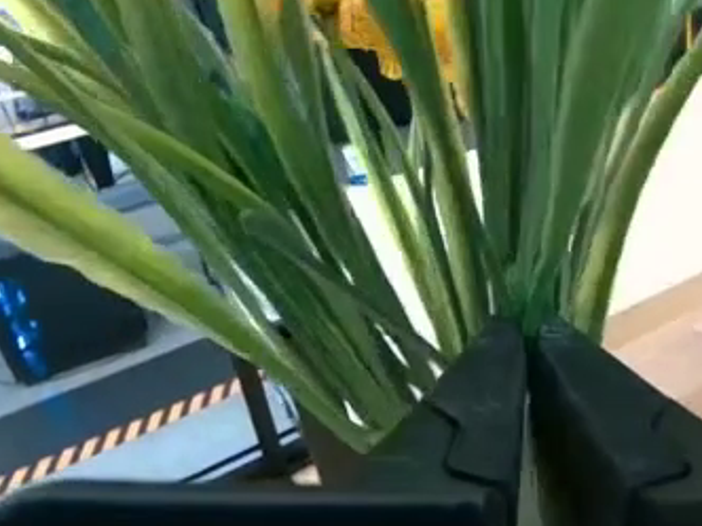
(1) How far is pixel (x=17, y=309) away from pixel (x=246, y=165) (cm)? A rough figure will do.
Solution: I'd say 260 cm.
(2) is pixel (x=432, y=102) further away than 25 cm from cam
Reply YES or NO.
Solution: NO
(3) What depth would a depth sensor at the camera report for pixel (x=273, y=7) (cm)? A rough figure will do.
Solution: I'd estimate 11 cm.
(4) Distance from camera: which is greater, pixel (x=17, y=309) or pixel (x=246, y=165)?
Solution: Pixel (x=17, y=309), it's more distant.
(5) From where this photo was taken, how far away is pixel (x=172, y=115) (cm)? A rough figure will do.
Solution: Somewhere near 11 cm.
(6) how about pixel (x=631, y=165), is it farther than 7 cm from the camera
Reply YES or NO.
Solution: YES
